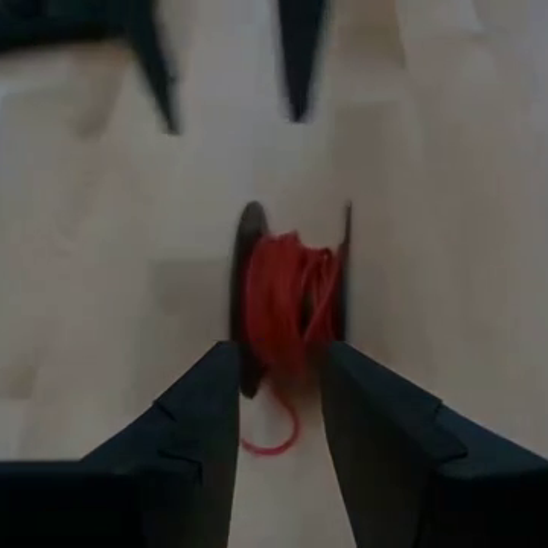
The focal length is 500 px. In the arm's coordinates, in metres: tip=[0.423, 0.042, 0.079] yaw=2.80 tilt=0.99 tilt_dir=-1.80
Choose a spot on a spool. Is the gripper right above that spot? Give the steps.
Spool: pixel (291, 297)
Spot straight below the gripper: (302, 460)
Error right in the picture ~ 0.002 m
Error up in the picture ~ 0.036 m
Picture right, in the arm's axes = (cos(yaw), sin(yaw)) = (cos(2.80), sin(2.80)) = (-0.942, 0.335)
Picture up, in the arm's axes = (-sin(yaw), cos(yaw)) = (-0.335, -0.942)
Move = error right * picture right + error up * picture up = 0.002 * (-0.942, 0.335) + 0.036 * (-0.335, -0.942) = (-0.014, -0.033) m
New position = tip + move = (0.423, 0.042) + (-0.014, -0.033) = (0.409, 0.009) m
Length of the move = sqrt((-0.014)**2 + (-0.033)**2) = 0.036 m
Lined up (within 0.02 m)? 0.036 >= 0.02, so no
